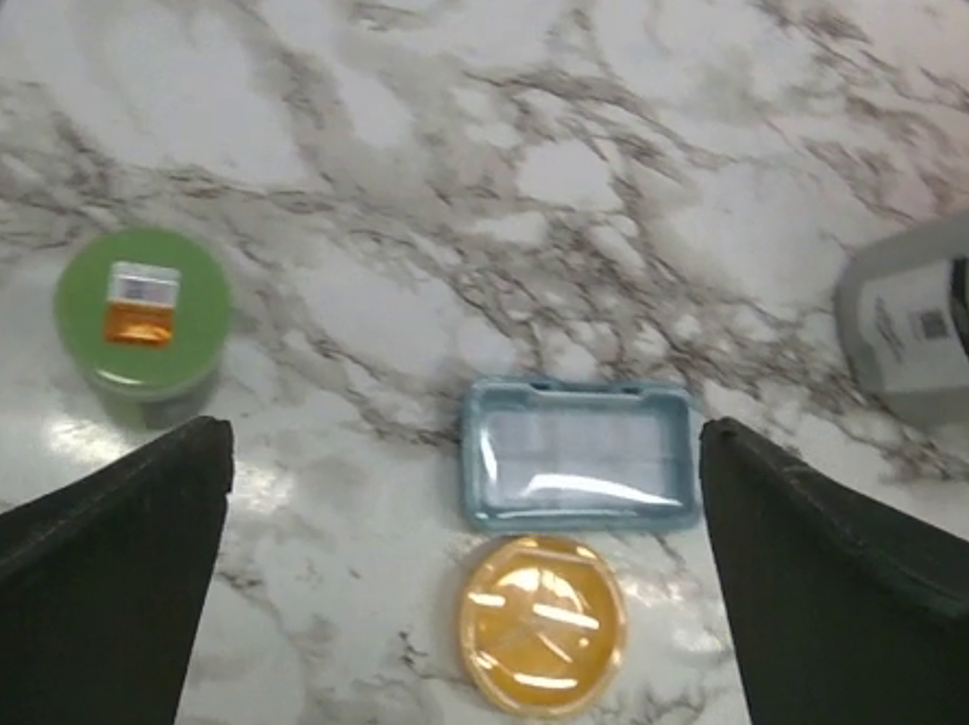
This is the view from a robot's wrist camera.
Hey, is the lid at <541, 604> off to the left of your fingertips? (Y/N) N
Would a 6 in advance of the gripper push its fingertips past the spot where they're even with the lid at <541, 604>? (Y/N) Y
